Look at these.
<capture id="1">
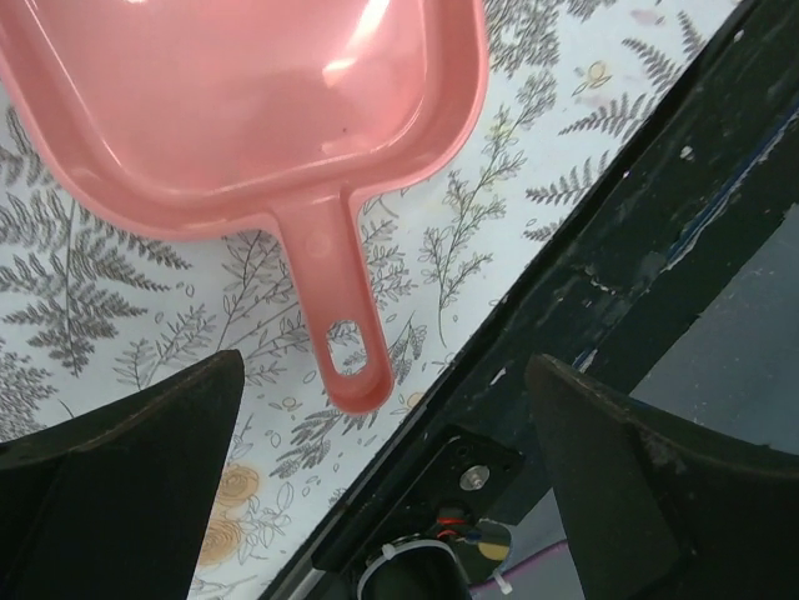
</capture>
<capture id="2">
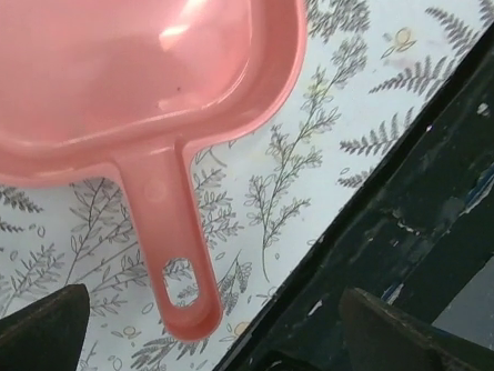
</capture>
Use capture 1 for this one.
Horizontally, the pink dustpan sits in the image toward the left.
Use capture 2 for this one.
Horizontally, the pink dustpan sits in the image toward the left.
